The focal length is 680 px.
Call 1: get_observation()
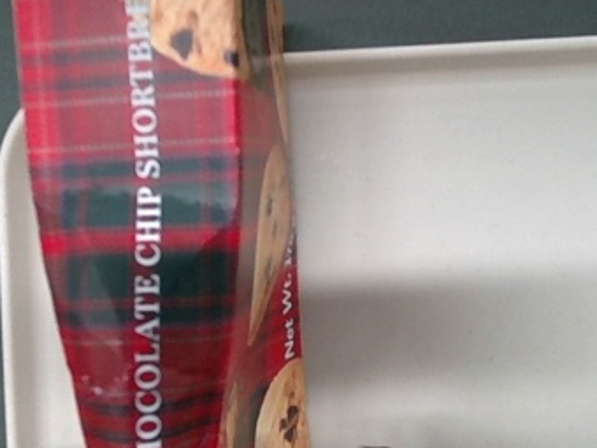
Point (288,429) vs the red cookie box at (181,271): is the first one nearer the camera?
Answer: No
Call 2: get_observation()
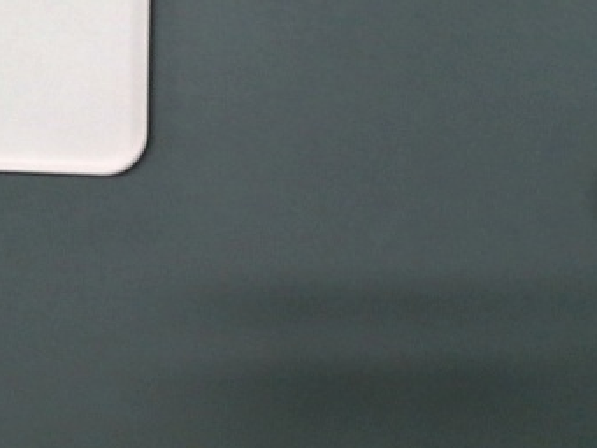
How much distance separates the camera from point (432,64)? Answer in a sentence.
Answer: It's roughly 55.4 cm from the lens.
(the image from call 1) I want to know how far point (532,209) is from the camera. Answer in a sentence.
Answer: I'd estimate 21.8 cm.
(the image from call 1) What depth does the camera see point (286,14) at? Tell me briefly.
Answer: Estimated at 22.2 cm.
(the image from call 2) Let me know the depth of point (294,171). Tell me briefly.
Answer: Roughly 55.6 cm.
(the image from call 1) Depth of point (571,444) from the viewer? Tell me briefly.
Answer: About 21.7 cm from the camera.
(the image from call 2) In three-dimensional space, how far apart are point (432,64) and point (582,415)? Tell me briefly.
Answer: Roughly 33.9 cm.
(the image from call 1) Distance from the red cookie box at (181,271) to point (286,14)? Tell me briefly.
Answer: About 13.2 cm.
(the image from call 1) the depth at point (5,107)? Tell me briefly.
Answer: Close to 22.7 cm.
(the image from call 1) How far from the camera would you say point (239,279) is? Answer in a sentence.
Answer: It's roughly 12.1 cm from the lens.
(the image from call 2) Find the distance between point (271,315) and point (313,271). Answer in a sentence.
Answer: I get 5.1 cm.
